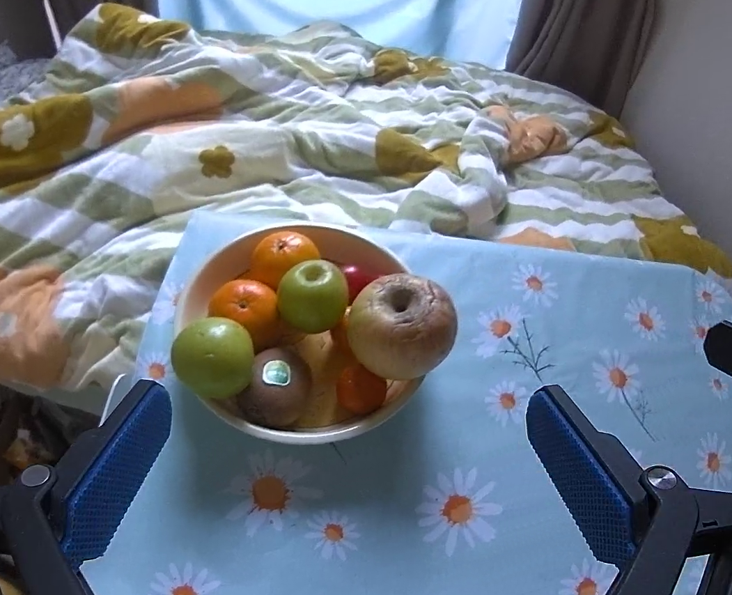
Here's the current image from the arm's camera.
depth offset the spot at pixel [400, 141] relative to the spot at pixel [53, 297]: 24 centimeters
sensor-to-spot at pixel [674, 86] distance: 94 centimeters
closest between the spot at pixel [645, 166] and the spot at pixel [352, 35]: The spot at pixel [645, 166]
